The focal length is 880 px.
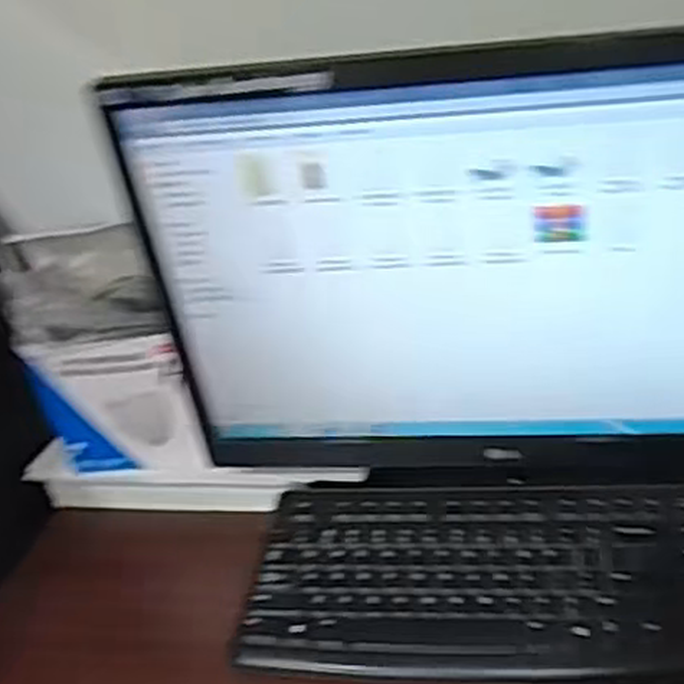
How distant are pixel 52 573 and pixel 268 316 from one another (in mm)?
315

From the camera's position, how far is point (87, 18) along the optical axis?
2.296 ft

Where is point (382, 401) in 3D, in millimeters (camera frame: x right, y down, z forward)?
(32, 45, 654)

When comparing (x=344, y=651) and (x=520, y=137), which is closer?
(x=520, y=137)

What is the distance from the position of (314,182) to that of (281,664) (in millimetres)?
312

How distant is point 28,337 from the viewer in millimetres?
670

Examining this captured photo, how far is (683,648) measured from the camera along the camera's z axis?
1.671ft

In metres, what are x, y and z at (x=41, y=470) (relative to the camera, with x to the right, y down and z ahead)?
(-0.249, 0.111, 0.772)

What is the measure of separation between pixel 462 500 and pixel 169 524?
1.019ft

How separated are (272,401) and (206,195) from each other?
0.16m

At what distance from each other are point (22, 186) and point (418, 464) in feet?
1.22

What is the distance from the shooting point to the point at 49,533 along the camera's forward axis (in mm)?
774

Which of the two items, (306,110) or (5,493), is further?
(5,493)

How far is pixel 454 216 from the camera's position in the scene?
0.53m

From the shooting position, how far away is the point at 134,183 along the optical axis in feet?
1.87

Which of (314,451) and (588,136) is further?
(314,451)

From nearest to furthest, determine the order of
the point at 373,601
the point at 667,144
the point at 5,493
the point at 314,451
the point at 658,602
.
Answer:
the point at 667,144, the point at 658,602, the point at 373,601, the point at 314,451, the point at 5,493

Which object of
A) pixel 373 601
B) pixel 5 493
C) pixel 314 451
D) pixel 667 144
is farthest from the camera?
pixel 5 493

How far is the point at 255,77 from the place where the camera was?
20.24 inches

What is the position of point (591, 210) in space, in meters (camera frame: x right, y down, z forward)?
(0.146, -0.075, 0.507)

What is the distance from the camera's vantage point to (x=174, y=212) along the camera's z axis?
574 millimetres

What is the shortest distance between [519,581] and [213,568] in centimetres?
34.9

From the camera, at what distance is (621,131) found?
48.6 centimetres
